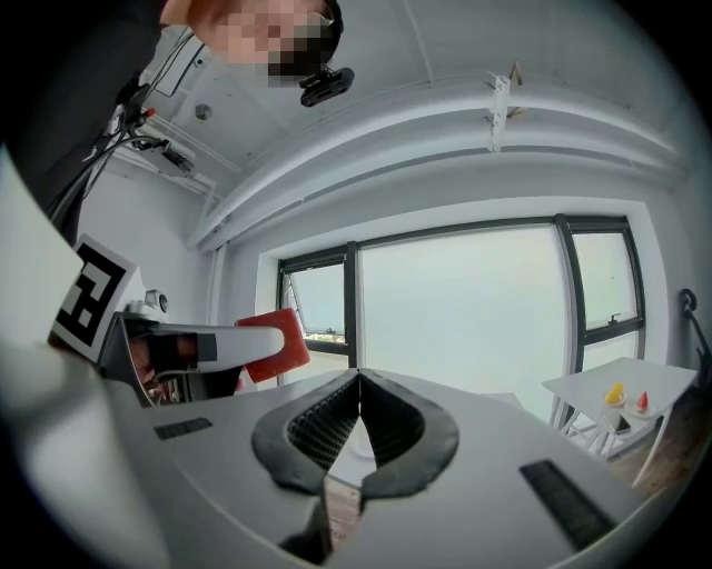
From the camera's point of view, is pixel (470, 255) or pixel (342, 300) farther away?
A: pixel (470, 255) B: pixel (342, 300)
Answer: B: pixel (342, 300)
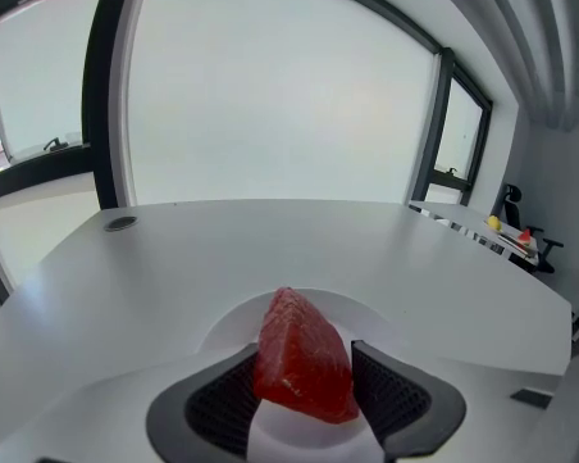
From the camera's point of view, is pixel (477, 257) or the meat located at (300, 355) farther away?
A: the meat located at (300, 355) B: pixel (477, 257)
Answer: B: pixel (477, 257)
